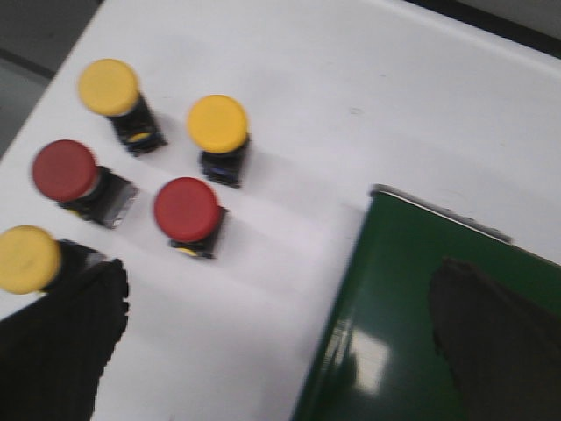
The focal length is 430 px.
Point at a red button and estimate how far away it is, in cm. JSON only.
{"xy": [65, 170], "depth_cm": 25.1}
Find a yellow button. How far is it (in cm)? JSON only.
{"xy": [30, 253], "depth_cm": 23.8}
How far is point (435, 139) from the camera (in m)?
0.340
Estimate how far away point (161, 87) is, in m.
0.349
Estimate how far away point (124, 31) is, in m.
0.363
